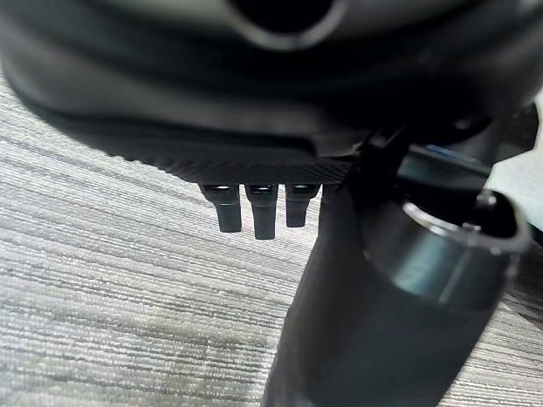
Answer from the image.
**Question:** Based on this photo, what's the distance between the spot at pixel (210, 160) and the spot at pixel (415, 396)?
[A] 32.4 cm [B] 63.5 cm [C] 16.6 cm [D] 8.5 cm
**Answer:** D

**Question:** I'm trying to tell which is farther from the camera, the spot at pixel (67, 193) or the spot at pixel (243, 170).
[A] the spot at pixel (243, 170) [B] the spot at pixel (67, 193)
**Answer:** B

**Question:** Need the closer of the spot at pixel (106, 206) and the spot at pixel (210, 160) to the camera.
[A] the spot at pixel (210, 160) [B] the spot at pixel (106, 206)
**Answer:** A

**Question:** Q: distance between the spot at pixel (243, 170) and the spot at pixel (106, 206)?
[A] 13.5 cm [B] 26.0 cm
**Answer:** B

**Question:** What's the camera depth reading for the spot at pixel (136, 149)?
[A] 2.2 cm [B] 6.9 cm [C] 1.2 cm [D] 3.9 cm
**Answer:** B

**Question:** Give me the range from the camera to the spot at pixel (246, 134).
[A] 6.6 cm [B] 12.3 cm
**Answer:** A

**Question:** From the camera, how far is the spot at pixel (415, 396)?
[A] 6.6 cm [B] 12.7 cm
**Answer:** A

**Question:** Can you measure the spot at pixel (136, 149) to the spot at pixel (246, 134)?
[A] 2.8 cm [B] 4.0 cm
**Answer:** A

